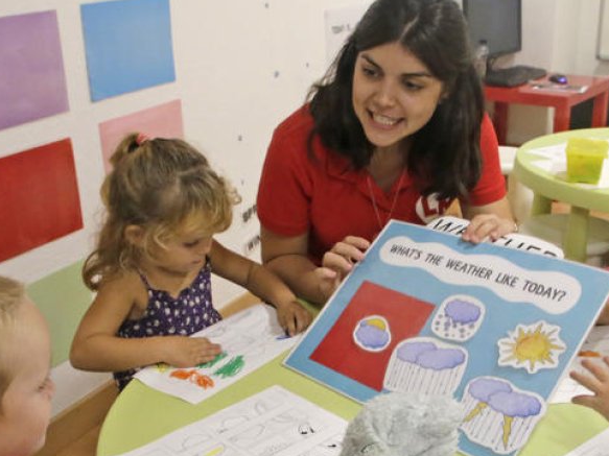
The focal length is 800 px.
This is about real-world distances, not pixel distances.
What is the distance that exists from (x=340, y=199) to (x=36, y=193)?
845 millimetres

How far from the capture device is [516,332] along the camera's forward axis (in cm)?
111

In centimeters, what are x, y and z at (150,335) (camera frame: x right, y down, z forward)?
(-29, 21, 154)

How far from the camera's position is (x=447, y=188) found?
170cm

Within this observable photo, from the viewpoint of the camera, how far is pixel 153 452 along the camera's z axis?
1041mm

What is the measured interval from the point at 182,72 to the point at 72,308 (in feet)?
2.60

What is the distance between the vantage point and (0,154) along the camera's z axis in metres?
1.95

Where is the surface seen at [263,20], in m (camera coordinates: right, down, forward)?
(-0.14, -0.72, 2.82)

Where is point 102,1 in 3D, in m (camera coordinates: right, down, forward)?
(-0.53, -0.60, 2.18)

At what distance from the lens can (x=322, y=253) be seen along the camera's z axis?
1.76 metres

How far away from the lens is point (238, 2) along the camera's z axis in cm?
268

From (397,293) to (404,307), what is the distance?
0.10 ft

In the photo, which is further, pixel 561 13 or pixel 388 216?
pixel 561 13

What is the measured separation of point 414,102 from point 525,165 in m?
1.22

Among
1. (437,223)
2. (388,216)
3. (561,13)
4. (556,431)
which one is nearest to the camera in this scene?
(556,431)

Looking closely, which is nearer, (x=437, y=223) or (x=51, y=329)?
(x=437, y=223)

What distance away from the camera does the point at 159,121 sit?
8.00 ft

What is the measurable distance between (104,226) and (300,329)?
434 mm

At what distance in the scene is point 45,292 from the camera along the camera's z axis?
214 cm

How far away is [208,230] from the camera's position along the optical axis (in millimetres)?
1498

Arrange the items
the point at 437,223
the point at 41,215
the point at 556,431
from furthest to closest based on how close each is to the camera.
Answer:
the point at 41,215 → the point at 437,223 → the point at 556,431

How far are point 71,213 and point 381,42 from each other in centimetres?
107

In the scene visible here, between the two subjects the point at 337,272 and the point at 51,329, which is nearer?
the point at 337,272
